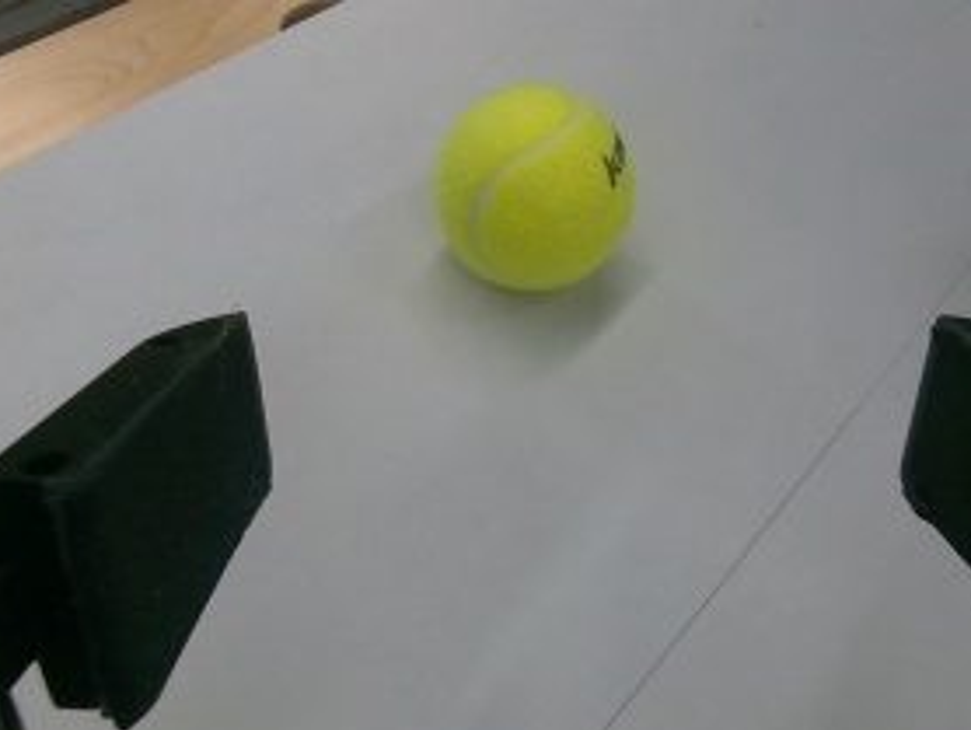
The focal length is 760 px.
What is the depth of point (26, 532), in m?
0.065
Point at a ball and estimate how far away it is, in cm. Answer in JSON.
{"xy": [532, 183], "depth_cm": 22.6}
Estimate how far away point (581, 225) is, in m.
0.232
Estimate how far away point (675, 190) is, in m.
0.310
